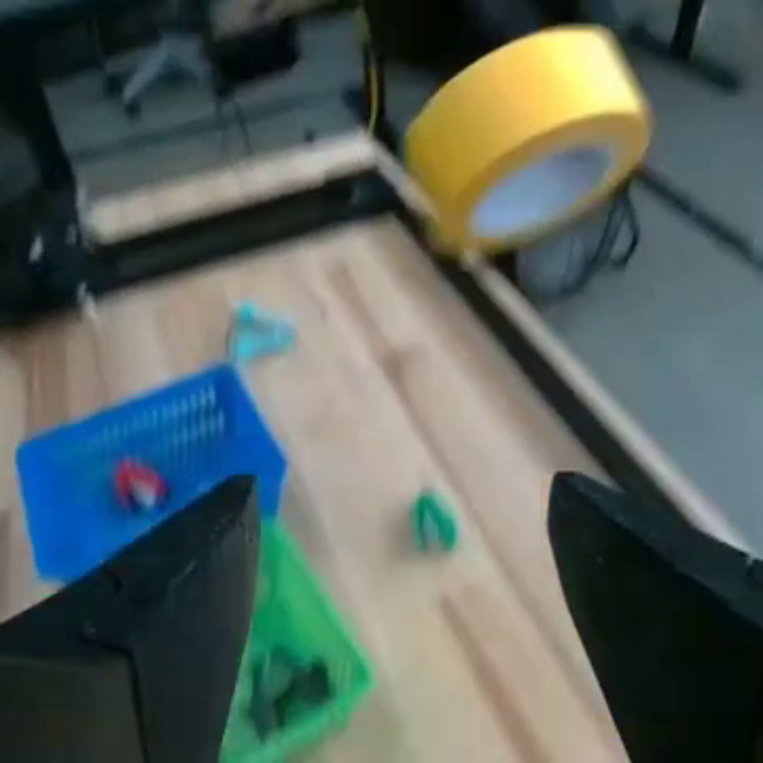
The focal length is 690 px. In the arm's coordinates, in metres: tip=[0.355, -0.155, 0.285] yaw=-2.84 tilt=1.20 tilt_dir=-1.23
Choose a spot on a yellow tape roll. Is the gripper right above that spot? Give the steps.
Yellow tape roll: at (533, 130)
Where the gripper would land: below the picture
Gap right in the picture ≈ 0.035 m
Gap up in the picture ≈ 0.092 m
Picture right, in the arm's axes = (cos(yaw), sin(yaw)) = (cos(-2.84), sin(-2.84)) = (-0.955, -0.297)
Picture up, in the arm's axes = (-sin(yaw), cos(yaw)) = (0.297, -0.955)
Move = gap right × picture right + gap up × picture up = 0.035 × (-0.955, -0.297) + 0.092 × (0.297, -0.955) = (-0.006, -0.098) m
Target = tip + move = (0.355, -0.155) + (-0.006, -0.098) = (0.349, -0.253) m
Length of the move = √((-0.006)² + (-0.098)²) = 0.098 m
Lined up (within 0.02 m)? 0.098 ≥ 0.02, so no
